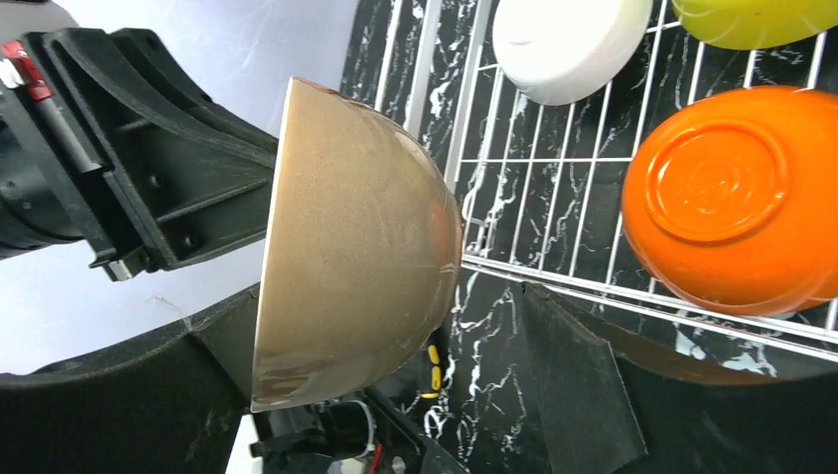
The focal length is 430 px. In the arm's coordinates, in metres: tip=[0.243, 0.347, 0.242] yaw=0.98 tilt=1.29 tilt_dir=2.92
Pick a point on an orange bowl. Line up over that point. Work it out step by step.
Orange bowl: pixel (731, 204)
Spot straight below the gripper: (664, 313)
Offset right in the picture ≈ 0.070 m
Offset up in the picture ≈ 0.039 m
Picture right, in the arm's axes = (cos(yaw), sin(yaw)) = (cos(0.98), sin(0.98)) = (0.557, 0.830)
Picture up, in the arm's axes = (-sin(yaw), cos(yaw)) = (-0.830, 0.557)
Move = offset right × picture right + offset up × picture up = 0.070 × (0.557, 0.830) + 0.039 × (-0.830, 0.557) = (0.007, 0.080) m
New position = tip + move = (0.243, 0.347) + (0.007, 0.080) = (0.250, 0.427) m
Length of the move = √(0.007² + 0.080²) = 0.080 m
Lined up already (within 0.02 m)? 0.080 ≥ 0.02, so no
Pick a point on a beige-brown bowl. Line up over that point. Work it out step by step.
Beige-brown bowl: pixel (365, 234)
Spot straight below the gripper: (664, 313)
Offset right in the picture ≈ 0.022 m (measured parallel to the ground, though from here the point appears left of the landing spot)
Offset up in the picture ≈ 0.011 m
Picture right, in the arm's axes = (cos(yaw), sin(yaw)) = (cos(0.98), sin(0.98)) = (0.557, 0.830)
Picture up, in the arm's axes = (-sin(yaw), cos(yaw)) = (-0.830, 0.557)
Move = offset right × picture right + offset up × picture up = 0.022 × (0.557, 0.830) + 0.011 × (-0.830, 0.557) = (0.003, 0.024) m
New position = tip + move = (0.243, 0.347) + (0.003, 0.024) = (0.246, 0.371) m
Length of the move = √(0.003² + 0.024²) = 0.024 m
Lined up already (within 0.02 m)? 0.024 ≥ 0.02, so no
